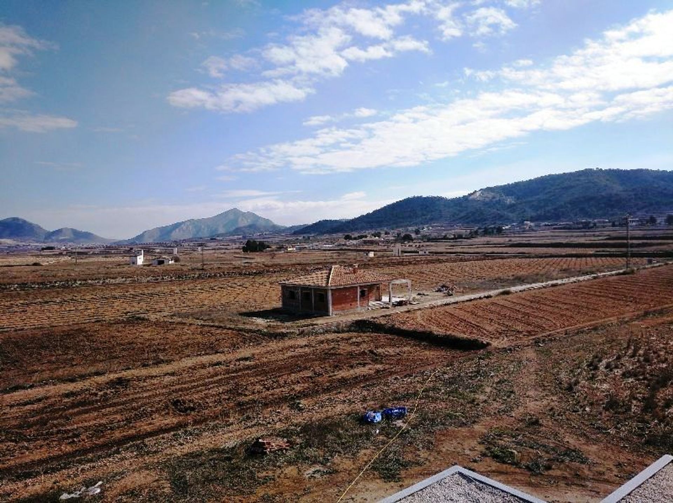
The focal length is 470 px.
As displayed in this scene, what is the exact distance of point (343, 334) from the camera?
28.2m

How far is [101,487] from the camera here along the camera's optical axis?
10.7 m

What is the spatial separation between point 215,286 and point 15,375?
3453 cm

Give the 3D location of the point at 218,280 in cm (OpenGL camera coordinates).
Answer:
(-1563, -382, -6309)

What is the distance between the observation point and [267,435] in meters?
13.2

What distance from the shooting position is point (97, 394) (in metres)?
18.0

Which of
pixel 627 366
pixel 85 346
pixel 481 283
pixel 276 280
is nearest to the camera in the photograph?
pixel 627 366

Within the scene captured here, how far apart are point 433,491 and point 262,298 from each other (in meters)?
35.9

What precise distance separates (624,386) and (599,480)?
719 cm

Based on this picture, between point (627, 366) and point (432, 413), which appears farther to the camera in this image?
point (627, 366)

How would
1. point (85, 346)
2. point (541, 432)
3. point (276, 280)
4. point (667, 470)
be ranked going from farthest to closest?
point (276, 280) → point (85, 346) → point (541, 432) → point (667, 470)

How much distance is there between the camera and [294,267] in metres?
79.4

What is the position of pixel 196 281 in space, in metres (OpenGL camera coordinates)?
(-18.20, -3.95, -61.56)

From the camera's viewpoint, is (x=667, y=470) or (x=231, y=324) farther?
(x=231, y=324)

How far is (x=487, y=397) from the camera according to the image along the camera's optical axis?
622 inches

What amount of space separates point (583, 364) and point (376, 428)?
34.7 feet

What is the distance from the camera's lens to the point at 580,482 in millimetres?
10242

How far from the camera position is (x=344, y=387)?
18.0 meters

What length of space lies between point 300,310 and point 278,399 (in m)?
18.0

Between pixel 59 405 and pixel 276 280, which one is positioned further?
pixel 276 280

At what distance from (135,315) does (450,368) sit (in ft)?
85.8

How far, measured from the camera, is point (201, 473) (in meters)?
11.2

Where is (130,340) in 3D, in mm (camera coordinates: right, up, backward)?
(-11980, -5171, -27578)
